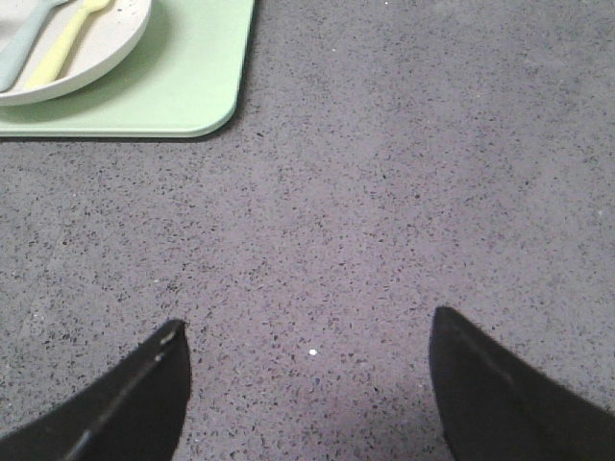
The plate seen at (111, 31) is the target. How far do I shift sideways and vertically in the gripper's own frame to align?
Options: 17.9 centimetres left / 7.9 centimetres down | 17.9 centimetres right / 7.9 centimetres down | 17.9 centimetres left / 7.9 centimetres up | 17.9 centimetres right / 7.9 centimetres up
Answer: 17.9 centimetres left / 7.9 centimetres up
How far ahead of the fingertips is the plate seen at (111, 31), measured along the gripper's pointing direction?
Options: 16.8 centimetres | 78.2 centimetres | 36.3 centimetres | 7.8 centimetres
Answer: 36.3 centimetres
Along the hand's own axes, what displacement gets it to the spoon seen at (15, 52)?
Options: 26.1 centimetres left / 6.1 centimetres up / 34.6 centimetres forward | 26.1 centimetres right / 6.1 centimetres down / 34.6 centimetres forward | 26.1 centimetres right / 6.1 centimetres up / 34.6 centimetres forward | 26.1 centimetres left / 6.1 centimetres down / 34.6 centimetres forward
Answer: 26.1 centimetres left / 6.1 centimetres up / 34.6 centimetres forward
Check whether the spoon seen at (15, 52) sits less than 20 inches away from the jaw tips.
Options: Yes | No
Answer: Yes
